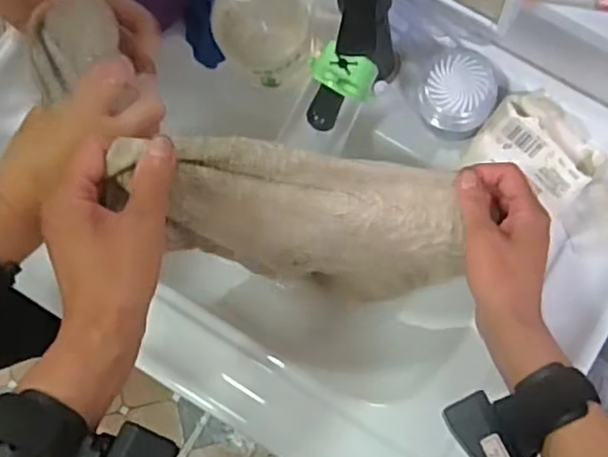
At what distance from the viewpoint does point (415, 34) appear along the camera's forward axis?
60.1 centimetres

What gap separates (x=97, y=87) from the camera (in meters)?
0.467

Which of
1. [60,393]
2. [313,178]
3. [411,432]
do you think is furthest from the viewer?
[411,432]

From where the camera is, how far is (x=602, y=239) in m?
0.563

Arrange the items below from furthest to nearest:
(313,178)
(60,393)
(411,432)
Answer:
(411,432) → (313,178) → (60,393)

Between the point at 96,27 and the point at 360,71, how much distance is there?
0.198 meters

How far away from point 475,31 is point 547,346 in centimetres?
30.5

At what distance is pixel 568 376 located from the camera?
15.20 inches

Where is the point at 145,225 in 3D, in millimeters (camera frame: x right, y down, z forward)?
(-87, -1, 377)

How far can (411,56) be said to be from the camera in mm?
616

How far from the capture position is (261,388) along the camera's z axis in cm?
58.2

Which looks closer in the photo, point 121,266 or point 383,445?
point 121,266

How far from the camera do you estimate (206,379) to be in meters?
0.584

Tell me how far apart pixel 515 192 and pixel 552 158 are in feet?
0.368

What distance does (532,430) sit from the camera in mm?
394

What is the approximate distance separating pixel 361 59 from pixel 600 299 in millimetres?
286

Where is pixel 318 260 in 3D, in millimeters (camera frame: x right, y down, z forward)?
(13, 27, 552)

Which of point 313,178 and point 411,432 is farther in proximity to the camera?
point 411,432

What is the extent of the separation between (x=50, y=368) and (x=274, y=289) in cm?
32.7

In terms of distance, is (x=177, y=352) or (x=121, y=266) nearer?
(x=121, y=266)

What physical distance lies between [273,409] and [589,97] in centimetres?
38.4

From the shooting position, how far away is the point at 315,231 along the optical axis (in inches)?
18.86

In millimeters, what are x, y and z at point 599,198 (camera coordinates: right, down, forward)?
(263, -26, 571)
